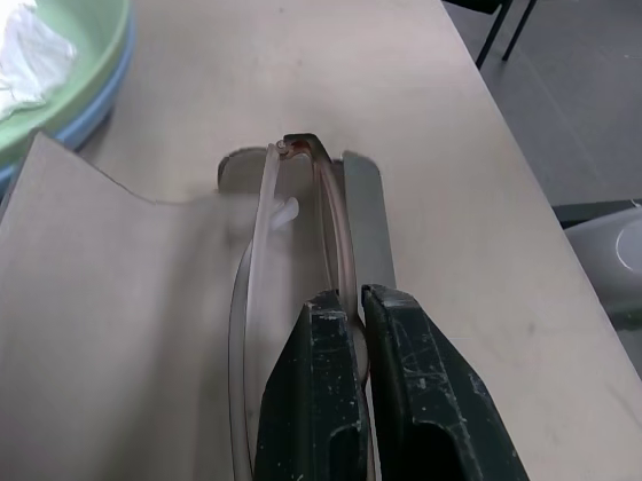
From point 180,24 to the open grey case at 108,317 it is 0.151m.
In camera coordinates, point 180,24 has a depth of 0.215m.
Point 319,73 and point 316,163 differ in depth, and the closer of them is point 316,163.
